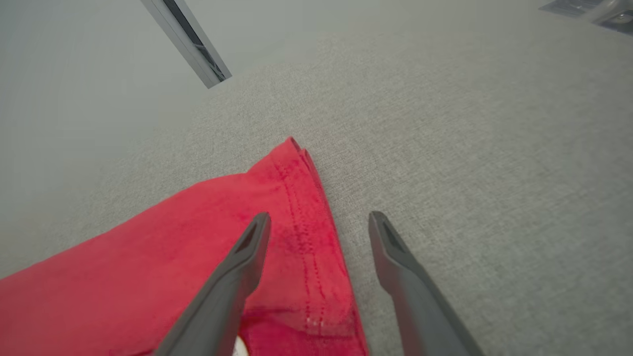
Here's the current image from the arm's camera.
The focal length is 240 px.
pixel (574, 46) depth value (cm) = 14.4
farther from viewpoint pixel (47, 168) vs pixel (509, 340) = pixel (47, 168)
pixel (199, 308) observed depth (cm) = 6.3
depth gap pixel (323, 147) vs pixel (516, 224) (cm) = 5.8
pixel (249, 331) z distance from camera (cm) = 10.1
dist pixel (249, 331) to pixel (574, 46) (cm) = 24.7
